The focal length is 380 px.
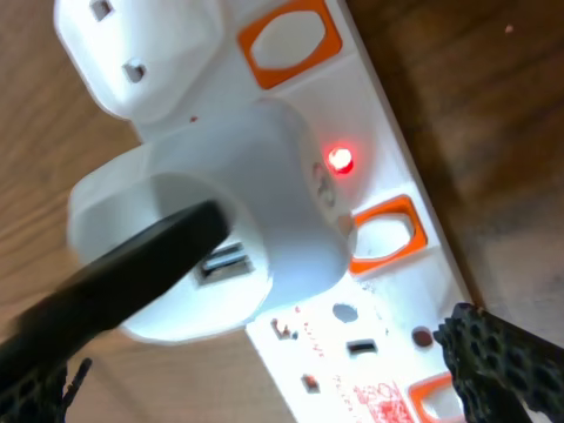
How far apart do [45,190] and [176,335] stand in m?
0.12

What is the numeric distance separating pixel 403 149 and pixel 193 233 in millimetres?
63

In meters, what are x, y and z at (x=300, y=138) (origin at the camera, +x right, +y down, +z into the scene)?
(0.003, -0.014, 0.075)

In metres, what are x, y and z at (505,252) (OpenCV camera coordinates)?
(0.064, 0.012, 0.118)

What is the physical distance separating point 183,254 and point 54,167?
0.455 feet

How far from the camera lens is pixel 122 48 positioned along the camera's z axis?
97 mm

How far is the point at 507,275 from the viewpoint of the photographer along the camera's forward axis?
120 mm

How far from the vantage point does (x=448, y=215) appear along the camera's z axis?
0.389 feet

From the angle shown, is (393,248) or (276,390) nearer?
(393,248)

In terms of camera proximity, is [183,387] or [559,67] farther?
[183,387]

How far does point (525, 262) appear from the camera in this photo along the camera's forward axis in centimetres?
11.7

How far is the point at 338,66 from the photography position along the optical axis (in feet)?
0.30

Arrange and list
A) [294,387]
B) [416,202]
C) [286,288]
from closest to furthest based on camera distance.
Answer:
[286,288], [416,202], [294,387]

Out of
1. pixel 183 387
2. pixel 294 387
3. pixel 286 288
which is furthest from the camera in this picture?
pixel 183 387

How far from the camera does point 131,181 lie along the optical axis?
78 mm

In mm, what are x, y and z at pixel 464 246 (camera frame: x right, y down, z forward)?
(54, 10, 120)

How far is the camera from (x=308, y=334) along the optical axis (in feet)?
0.39

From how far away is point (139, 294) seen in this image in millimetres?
51

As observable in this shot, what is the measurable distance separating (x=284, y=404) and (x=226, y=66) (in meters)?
0.15

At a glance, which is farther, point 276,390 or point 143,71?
point 276,390

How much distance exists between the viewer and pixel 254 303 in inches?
3.12

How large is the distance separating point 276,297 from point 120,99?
70mm

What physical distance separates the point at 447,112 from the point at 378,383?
0.263ft
